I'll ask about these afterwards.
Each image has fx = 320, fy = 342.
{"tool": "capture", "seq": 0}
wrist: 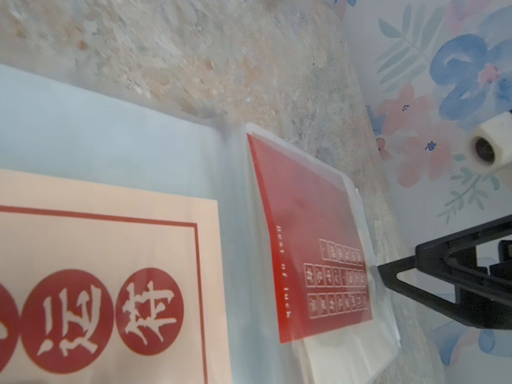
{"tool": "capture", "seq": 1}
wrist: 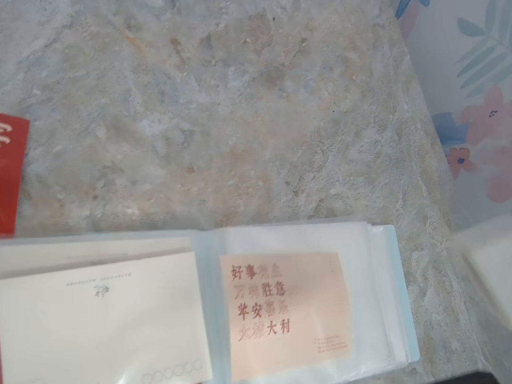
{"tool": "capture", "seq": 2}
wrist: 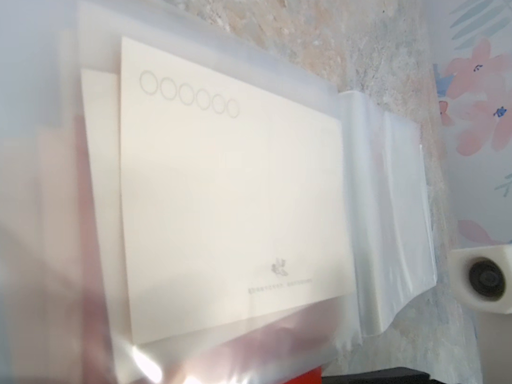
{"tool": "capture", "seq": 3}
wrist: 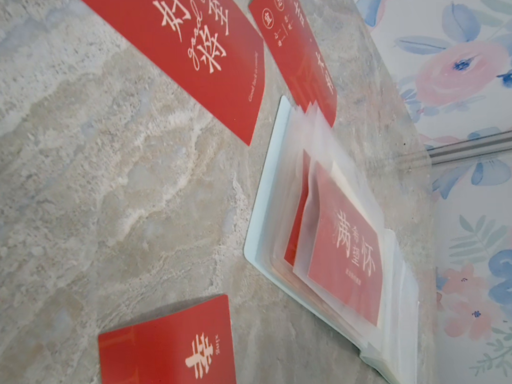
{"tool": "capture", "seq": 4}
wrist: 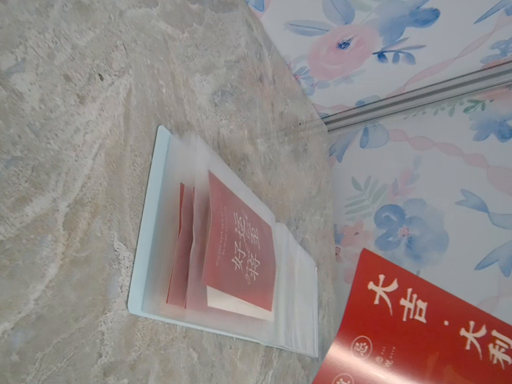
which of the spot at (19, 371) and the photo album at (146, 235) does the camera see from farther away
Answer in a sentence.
Depth comparison of the spot at (19, 371) and the photo album at (146, 235): the farther is the photo album at (146, 235).
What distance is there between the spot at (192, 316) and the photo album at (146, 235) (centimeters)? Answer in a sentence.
The estimated distance from the photo album at (146, 235) to the spot at (192, 316) is 7.2 centimeters.
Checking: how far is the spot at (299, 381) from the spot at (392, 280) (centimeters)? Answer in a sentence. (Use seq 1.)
The 3D distance between the spot at (299, 381) and the spot at (392, 280) comes to 17.5 centimeters.
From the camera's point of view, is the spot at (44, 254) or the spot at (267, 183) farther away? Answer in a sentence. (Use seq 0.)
For the spot at (267, 183) versus the spot at (44, 254), the deeper object is the spot at (267, 183).
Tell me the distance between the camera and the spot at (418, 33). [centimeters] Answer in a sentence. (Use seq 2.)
The image puts the spot at (418, 33) at a depth of 50.2 centimeters.
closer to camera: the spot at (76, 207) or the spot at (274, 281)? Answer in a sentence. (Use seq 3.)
Looking at the spot at (76, 207) and the spot at (274, 281), what sits nearer the lens is the spot at (76, 207).
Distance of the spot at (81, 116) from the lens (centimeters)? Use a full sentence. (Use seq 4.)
The distance from the camera to the spot at (81, 116) comes out to 18.4 centimeters.
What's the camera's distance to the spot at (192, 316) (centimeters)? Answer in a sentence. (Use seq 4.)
The image puts the spot at (192, 316) at a depth of 24.2 centimeters.
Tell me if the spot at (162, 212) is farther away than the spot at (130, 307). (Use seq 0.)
Yes.
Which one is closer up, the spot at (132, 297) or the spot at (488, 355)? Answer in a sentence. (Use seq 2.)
For the spot at (132, 297) versus the spot at (488, 355), closer to the camera is the spot at (132, 297).
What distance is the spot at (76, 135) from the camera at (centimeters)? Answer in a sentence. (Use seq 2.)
Looking through the camera, the spot at (76, 135) is about 8.3 centimeters away.
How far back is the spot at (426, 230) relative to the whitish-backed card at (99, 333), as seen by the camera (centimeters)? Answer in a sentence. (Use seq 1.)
Behind the whitish-backed card at (99, 333), at a greater camera distance, sits the spot at (426, 230), by 27.2 centimeters.
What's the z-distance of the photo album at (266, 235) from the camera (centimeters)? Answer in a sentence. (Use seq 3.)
The photo album at (266, 235) appears at a camera distance of 23.2 centimeters.
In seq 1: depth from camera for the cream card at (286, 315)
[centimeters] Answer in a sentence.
The distance from the camera to the cream card at (286, 315) is 28.7 centimeters.
